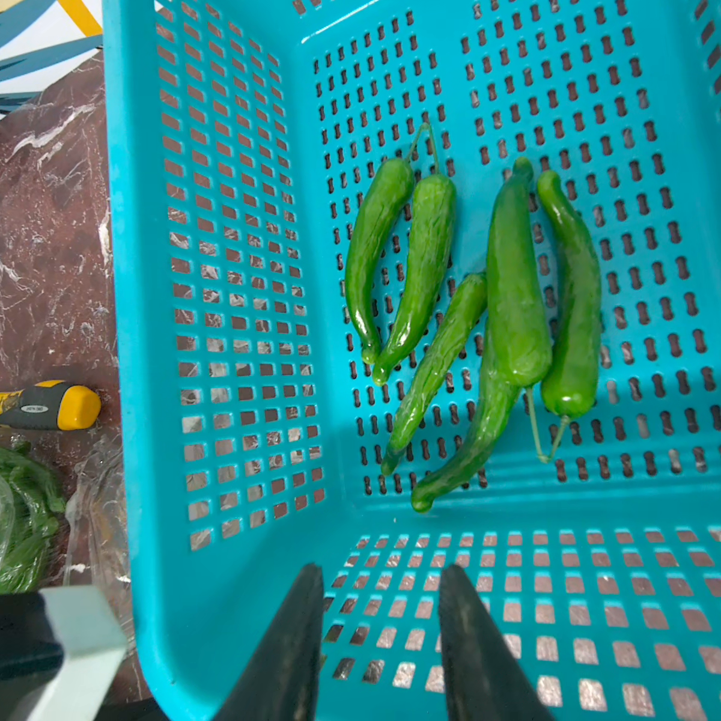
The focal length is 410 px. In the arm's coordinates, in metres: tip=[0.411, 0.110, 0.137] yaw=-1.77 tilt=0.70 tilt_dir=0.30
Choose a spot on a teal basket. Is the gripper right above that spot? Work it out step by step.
Teal basket: pixel (218, 625)
Going straight down, the gripper lands at: (468, 495)
Error right in the image ≈ -0.083 m
Error up in the image ≈ -0.039 m
Image right, in the arm's axes = (cos(yaw), sin(yaw)) = (cos(-1.77), sin(-1.77)) = (-0.198, -0.980)
Image up, in the arm's axes = (-sin(yaw), cos(yaw)) = (0.980, -0.198)
Move = error right * image right + error up * image up = -0.083 * (-0.198, -0.980) + (-0.039) * (0.980, -0.198) = (-0.022, 0.089) m
Target = tip + move = (0.411, 0.110) + (-0.022, 0.089) = (0.389, 0.199) m
Distance to move = sqrt((-0.022)^2 + 0.089^2) = 0.092 m
Lined up (within 0.02 m)? 0.092 >= 0.02, so no
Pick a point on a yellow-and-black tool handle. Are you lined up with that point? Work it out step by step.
Yellow-and-black tool handle: pixel (44, 406)
Going straight down, the gripper lands at: (468, 495)
Error right in the image ≈ -0.320 m
Error up in the image ≈ 0.039 m
Image right, in the arm's axes = (cos(yaw), sin(yaw)) = (cos(-1.77), sin(-1.77)) = (-0.198, -0.980)
Image up, in the arm's axes = (-sin(yaw), cos(yaw)) = (0.980, -0.198)
Move = error right * image right + error up * image up = -0.320 * (-0.198, -0.980) + 0.039 * (0.980, -0.198) = (0.102, 0.306) m
Target = tip + move = (0.411, 0.110) + (0.102, 0.306) = (0.513, 0.416) m
Distance to move = sqrt(0.102^2 + 0.306^2) = 0.323 m
Lined up (within 0.02 m)? 0.323 >= 0.02, so no
